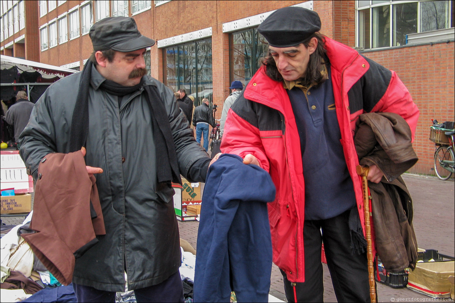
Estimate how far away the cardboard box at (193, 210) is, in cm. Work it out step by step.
Edges: (186, 210), (200, 210)
Physical span ≈ 21.8 cm
Span in the image = 200 − 186 = 14 px
Focal length ≈ 450 px
Distance = focal length × physical span ÷ span in the image = 450 × 21.8 ÷ 14 = 700.7 cm
